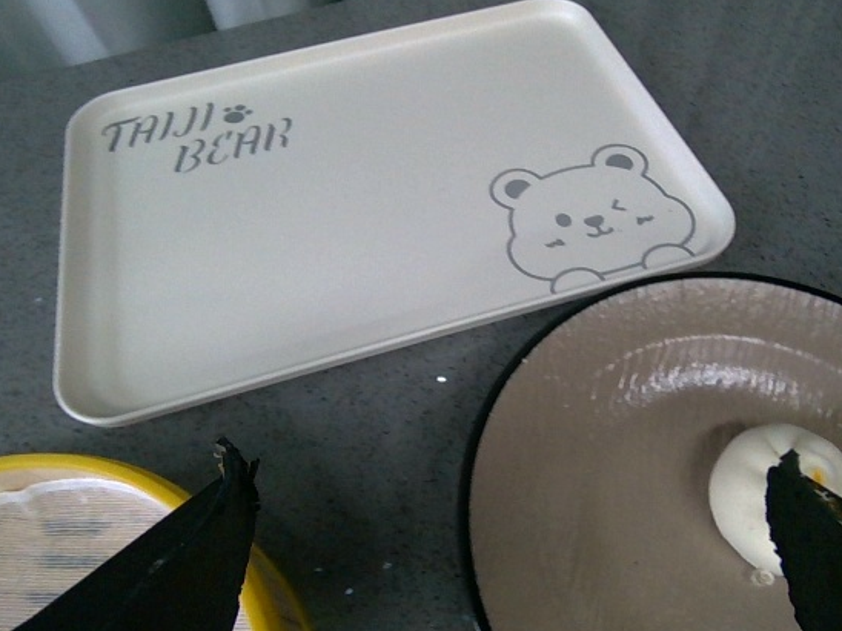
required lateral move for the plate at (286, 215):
left
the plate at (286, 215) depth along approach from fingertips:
29.1cm
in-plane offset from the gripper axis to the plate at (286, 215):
10.9cm left, 4.2cm down
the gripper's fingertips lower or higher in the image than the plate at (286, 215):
lower
